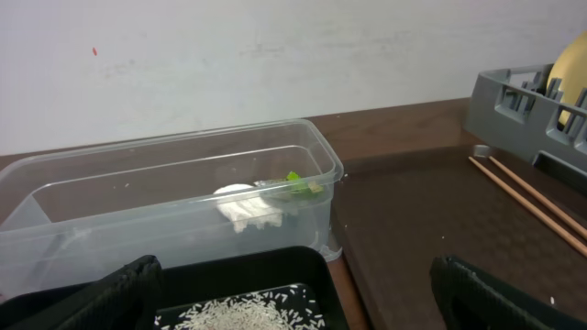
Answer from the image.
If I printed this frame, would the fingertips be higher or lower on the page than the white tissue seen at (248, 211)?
In the frame, the fingertips appear lower than the white tissue seen at (248, 211).
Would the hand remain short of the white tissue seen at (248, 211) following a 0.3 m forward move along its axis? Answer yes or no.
no
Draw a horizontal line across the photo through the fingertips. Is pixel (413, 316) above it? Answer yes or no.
No.
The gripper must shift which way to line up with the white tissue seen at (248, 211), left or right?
To reach the white tissue seen at (248, 211), the hand has to go left.
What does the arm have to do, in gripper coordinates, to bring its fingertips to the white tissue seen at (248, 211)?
The TCP reaches the white tissue seen at (248, 211) after a tool-frame translation of 0.041 m to the left, 0.077 m down and 0.144 m forward.
